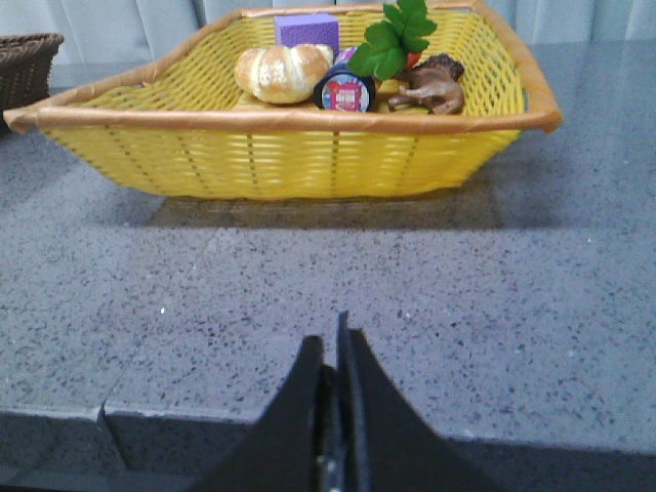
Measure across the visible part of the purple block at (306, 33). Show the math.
True size ≈ 6.4 cm
Edges: (276, 33), (339, 33)
Size in the image = 339 − 276 = 63 px
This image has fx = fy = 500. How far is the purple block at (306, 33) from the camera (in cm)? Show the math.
Depth = focal length × true size / size in the image = 500 × 6.4 / 63 = 50.8 cm
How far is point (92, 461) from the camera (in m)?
0.206
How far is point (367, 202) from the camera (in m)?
0.325
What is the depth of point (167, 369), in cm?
21.2
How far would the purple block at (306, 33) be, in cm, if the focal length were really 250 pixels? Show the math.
Depth = focal length × true size / size in the image = 250 × 6.4 / 63 = 25.4 cm
